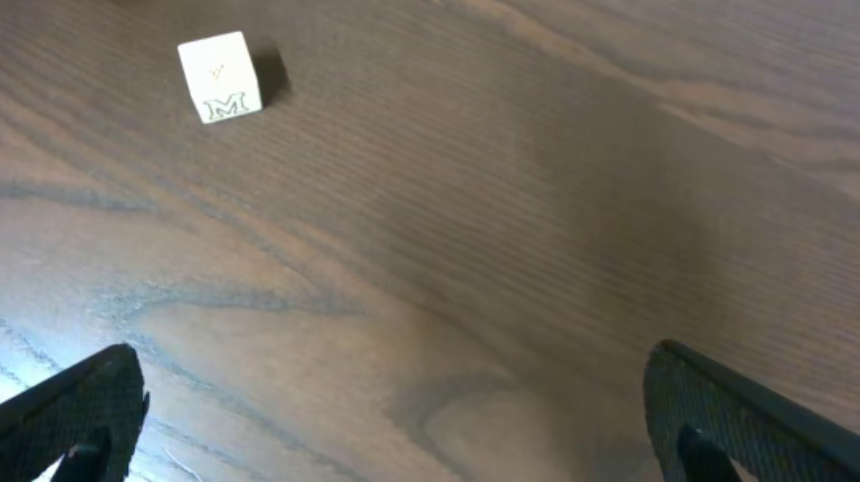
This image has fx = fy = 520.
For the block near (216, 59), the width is 30 millimetres.
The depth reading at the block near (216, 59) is 239 millimetres.
